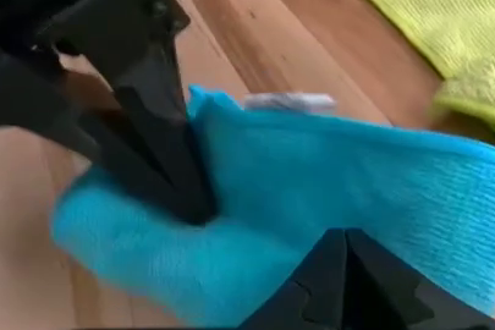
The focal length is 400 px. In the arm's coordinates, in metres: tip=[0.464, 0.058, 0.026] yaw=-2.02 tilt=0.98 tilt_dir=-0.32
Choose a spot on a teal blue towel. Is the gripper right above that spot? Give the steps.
Teal blue towel: at (315, 174)
Where the gripper would land: (357, 287)
Error right in the picture ~ -0.009 m
Error up in the picture ~ 0.027 m
Picture right, in the arm's axes = (cos(yaw), sin(yaw)) = (cos(-2.02), sin(-2.02)) = (-0.434, -0.901)
Picture up, in the arm's axes = (-sin(yaw), cos(yaw)) = (0.901, -0.434)
Move = error right * picture right + error up * picture up = -0.009 * (-0.434, -0.901) + 0.027 * (0.901, -0.434) = (0.028, -0.004) m
New position = tip + move = (0.464, 0.058) + (0.028, -0.004) = (0.492, 0.054) m
Length of the move = sqrt(0.028**2 + (-0.004)**2) = 0.028 m
Lined up (within 0.02 m)? 0.028 >= 0.02, so no
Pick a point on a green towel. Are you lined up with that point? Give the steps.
Green towel: at (472, 6)
Where the gripper would land: (357, 287)
Error right in the picture ~ 0.069 m
Error up in the picture ~ 0.142 m
Picture right, in the arm's axes = (cos(yaw), sin(yaw)) = (cos(-2.02), sin(-2.02)) = (-0.434, -0.901)
Picture up, in the arm's axes = (-sin(yaw), cos(yaw)) = (0.901, -0.434)
Move = error right * picture right + error up * picture up = 0.069 * (-0.434, -0.901) + 0.142 * (0.901, -0.434) = (0.098, -0.124) m
New position = tip + move = (0.464, 0.058) + (0.098, -0.124) = (0.562, -0.066) m
Length of the move = sqrt(0.098**2 + (-0.124)**2) = 0.158 m
Lined up (within 0.02 m)? 0.158 >= 0.02, so no
